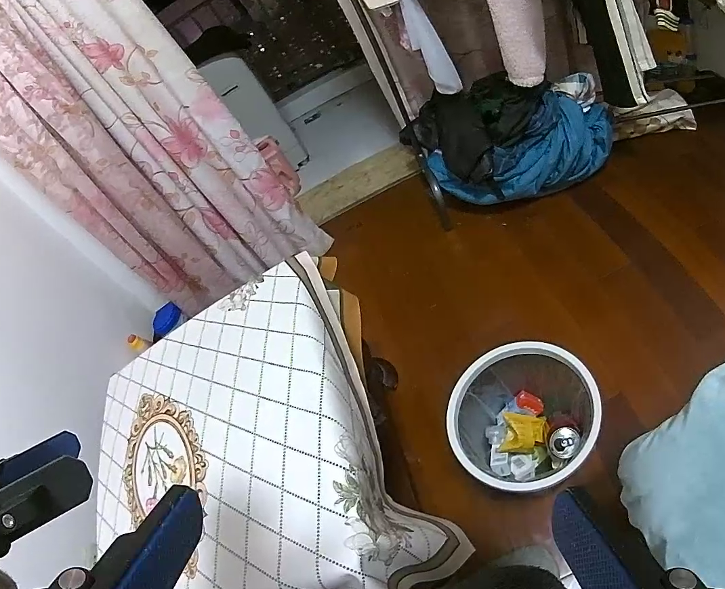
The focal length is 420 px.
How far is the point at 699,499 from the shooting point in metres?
0.236

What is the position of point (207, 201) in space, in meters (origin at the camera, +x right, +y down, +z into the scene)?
(-0.482, -0.306, 1.242)

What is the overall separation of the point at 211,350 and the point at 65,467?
638 mm

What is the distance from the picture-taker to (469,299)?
1.091 metres

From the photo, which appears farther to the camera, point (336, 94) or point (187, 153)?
point (336, 94)

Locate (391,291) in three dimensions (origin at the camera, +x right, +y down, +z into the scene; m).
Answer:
(0.084, -0.010, 1.227)

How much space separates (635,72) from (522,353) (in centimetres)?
86.7

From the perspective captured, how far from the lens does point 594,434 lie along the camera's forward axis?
20.15 inches

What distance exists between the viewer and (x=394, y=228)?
139.2 centimetres

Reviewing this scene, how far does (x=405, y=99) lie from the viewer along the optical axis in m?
1.219

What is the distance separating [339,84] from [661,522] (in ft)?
8.958

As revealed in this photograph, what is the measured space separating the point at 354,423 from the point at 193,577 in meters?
0.337

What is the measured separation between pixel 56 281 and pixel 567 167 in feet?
5.319

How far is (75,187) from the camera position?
97.5 cm

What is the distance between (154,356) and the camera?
81.5 centimetres

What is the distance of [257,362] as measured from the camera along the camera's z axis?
0.657 meters

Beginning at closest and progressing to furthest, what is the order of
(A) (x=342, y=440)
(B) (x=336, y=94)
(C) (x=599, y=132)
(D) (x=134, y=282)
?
1. (A) (x=342, y=440)
2. (C) (x=599, y=132)
3. (D) (x=134, y=282)
4. (B) (x=336, y=94)

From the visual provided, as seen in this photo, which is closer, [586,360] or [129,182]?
[586,360]

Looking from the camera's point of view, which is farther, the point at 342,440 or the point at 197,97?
the point at 197,97

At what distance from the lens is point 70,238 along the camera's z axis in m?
1.267

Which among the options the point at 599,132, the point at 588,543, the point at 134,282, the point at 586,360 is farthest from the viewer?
the point at 134,282

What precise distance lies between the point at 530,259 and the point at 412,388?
477 millimetres

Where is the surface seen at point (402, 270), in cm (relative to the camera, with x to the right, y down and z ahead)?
(12.0, -7.4, 125.7)
